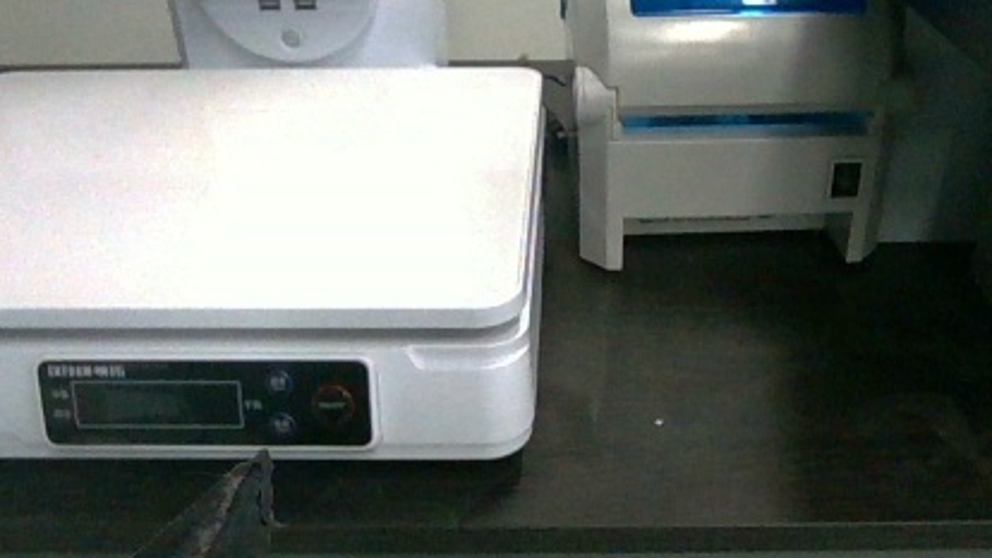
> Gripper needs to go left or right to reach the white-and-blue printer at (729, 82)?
right
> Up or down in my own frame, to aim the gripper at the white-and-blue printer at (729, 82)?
down
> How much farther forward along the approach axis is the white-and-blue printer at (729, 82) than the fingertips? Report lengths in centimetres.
41.1
